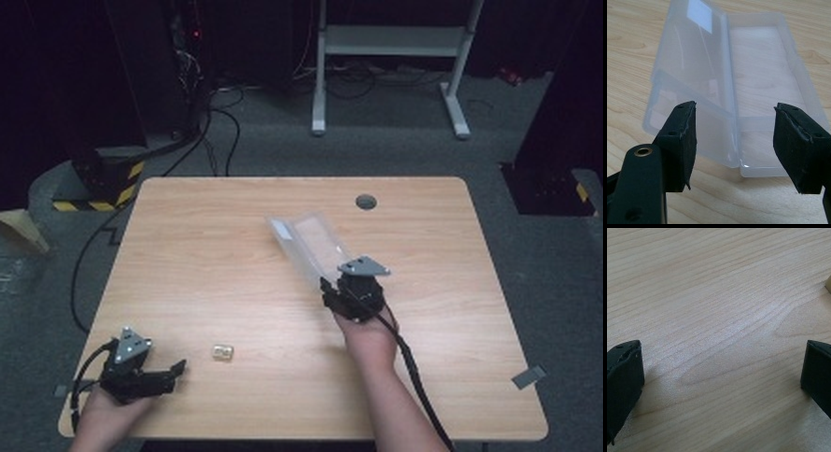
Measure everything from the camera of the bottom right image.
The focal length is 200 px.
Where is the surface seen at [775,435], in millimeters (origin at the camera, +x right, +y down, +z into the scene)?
(25, 43, 94)

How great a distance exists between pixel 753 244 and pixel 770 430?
12.8 centimetres

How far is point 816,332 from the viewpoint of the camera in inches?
4.78

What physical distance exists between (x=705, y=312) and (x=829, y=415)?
8.0 centimetres

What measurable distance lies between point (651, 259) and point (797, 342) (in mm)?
112

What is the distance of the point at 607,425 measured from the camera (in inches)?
2.40

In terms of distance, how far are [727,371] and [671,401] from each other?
3.3 centimetres

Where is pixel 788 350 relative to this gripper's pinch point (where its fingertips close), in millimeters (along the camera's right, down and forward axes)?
(37, -2, 1)

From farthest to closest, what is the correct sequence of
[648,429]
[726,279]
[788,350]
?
[726,279] > [788,350] > [648,429]

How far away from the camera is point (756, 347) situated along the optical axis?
0.114 metres

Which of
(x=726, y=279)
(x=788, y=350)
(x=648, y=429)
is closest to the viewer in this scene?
(x=648, y=429)

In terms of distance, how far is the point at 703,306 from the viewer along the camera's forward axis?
4.89 inches

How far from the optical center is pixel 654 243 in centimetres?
14.9

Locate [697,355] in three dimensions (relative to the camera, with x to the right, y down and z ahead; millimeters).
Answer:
(-11, 8, 109)

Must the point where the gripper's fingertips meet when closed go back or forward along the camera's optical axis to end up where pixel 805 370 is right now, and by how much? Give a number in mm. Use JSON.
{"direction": "back", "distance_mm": 23}

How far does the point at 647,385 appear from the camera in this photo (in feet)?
0.327

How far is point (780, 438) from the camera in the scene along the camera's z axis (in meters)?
0.093

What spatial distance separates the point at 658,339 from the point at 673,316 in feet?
0.057

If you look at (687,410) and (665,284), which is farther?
(665,284)

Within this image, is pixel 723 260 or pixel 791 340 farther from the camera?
pixel 723 260

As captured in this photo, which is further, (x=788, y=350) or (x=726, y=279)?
(x=726, y=279)

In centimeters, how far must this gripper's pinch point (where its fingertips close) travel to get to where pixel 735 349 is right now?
0.9

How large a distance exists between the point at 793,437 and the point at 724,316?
0.235ft

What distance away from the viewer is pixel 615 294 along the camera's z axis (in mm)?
124

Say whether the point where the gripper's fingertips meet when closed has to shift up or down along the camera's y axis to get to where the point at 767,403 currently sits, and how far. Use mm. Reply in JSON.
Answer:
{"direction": "down", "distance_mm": 23}

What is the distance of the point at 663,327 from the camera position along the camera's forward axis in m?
0.116

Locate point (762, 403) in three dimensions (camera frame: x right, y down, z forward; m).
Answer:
(0.021, 0.031, 0.100)
